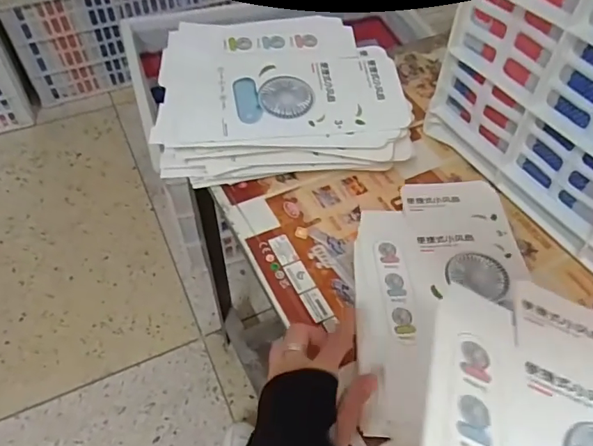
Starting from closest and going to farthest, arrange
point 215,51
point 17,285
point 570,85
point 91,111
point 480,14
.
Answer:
point 570,85 → point 480,14 → point 215,51 → point 17,285 → point 91,111

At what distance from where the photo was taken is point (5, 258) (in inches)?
53.57

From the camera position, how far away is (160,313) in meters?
1.268

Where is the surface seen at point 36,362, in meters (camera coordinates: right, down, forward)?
(-0.635, 0.339, 1.170)

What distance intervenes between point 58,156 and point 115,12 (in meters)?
0.529

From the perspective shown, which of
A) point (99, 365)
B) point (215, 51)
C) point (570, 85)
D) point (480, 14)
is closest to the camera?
point (570, 85)

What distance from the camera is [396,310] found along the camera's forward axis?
466 mm

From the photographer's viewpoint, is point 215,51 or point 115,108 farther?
point 115,108

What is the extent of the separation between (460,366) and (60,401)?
3.632 feet

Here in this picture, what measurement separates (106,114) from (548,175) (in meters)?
1.708

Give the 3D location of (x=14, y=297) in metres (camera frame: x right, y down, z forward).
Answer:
(-0.755, 0.200, 1.280)

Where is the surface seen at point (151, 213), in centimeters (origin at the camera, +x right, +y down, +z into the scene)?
(-44.4, -2.9, 146.3)

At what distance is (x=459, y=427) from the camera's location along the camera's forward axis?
253 millimetres

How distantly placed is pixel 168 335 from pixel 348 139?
2.896 feet

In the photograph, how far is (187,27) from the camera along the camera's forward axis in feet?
1.960

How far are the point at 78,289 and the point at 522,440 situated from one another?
4.155 feet

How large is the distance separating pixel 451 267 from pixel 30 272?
4.054 feet

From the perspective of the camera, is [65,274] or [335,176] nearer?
[335,176]

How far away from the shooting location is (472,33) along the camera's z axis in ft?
1.751

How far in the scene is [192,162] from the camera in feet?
1.797

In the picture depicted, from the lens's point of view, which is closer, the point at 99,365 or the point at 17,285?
the point at 99,365

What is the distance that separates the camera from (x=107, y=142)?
1658 mm

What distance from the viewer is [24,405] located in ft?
3.633
